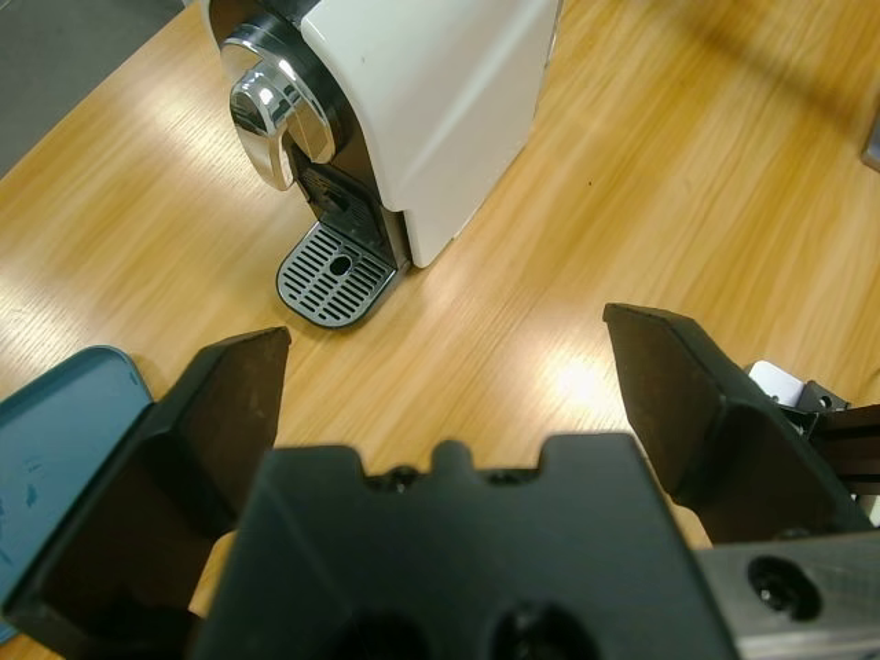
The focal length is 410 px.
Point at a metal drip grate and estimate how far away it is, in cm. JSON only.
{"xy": [332, 281], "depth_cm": 33.7}
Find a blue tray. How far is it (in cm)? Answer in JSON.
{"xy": [62, 425], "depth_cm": 32.8}
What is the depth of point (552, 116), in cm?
40.6
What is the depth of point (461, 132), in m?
0.262
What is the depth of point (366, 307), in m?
0.329
